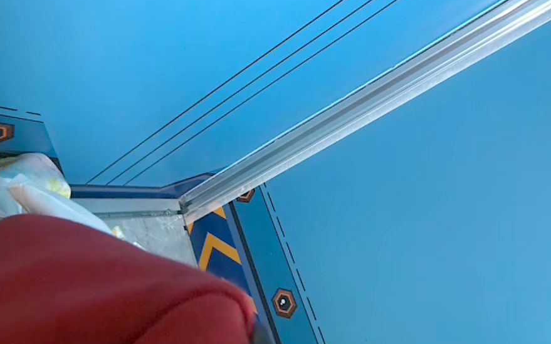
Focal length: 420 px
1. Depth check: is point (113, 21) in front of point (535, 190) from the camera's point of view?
yes
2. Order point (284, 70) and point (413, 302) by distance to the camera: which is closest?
point (284, 70)
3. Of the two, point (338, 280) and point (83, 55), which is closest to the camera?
point (83, 55)
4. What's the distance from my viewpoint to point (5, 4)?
about 26.6 cm
